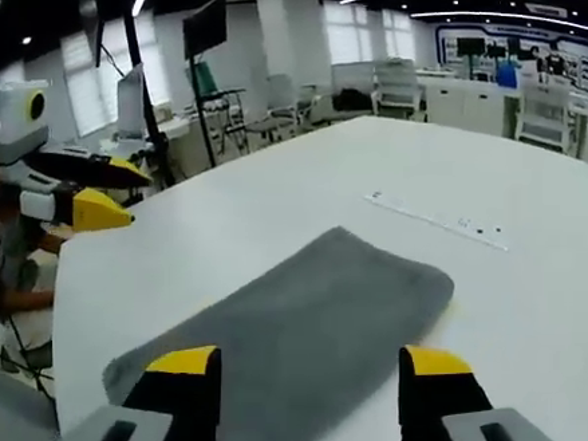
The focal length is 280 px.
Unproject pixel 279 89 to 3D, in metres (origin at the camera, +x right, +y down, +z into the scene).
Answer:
(-0.192, -1.665, 3.344)

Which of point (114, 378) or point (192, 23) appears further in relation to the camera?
point (192, 23)

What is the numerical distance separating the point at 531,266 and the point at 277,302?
33.2 cm

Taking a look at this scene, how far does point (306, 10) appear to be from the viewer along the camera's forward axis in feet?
12.074

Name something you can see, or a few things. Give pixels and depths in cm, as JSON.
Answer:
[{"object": "thin white strip", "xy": [434, 220], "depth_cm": 40.3}]

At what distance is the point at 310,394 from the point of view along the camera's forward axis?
0.211 meters

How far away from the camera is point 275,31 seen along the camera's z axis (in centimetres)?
379.9

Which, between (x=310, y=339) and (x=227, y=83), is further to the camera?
(x=227, y=83)

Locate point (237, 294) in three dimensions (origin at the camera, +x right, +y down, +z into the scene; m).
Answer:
(-0.070, 0.091, 0.340)

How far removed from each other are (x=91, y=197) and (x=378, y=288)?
0.951 feet

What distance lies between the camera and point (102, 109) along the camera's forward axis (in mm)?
3493

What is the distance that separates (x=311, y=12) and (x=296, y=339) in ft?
16.244

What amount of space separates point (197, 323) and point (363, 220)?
286mm

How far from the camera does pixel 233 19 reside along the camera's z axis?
397.7cm

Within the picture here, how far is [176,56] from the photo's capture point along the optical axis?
149.94 inches

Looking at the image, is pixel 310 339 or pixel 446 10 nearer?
pixel 310 339

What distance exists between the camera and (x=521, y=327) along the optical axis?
0.684 ft

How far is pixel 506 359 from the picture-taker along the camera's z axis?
7.36 inches
